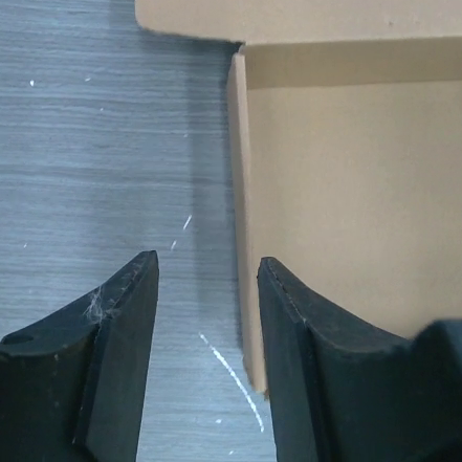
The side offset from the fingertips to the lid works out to 1.6 centimetres to the right.
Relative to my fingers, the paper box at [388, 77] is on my right.
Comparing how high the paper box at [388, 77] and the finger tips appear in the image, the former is higher.
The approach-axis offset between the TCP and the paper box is 16.2 centimetres.
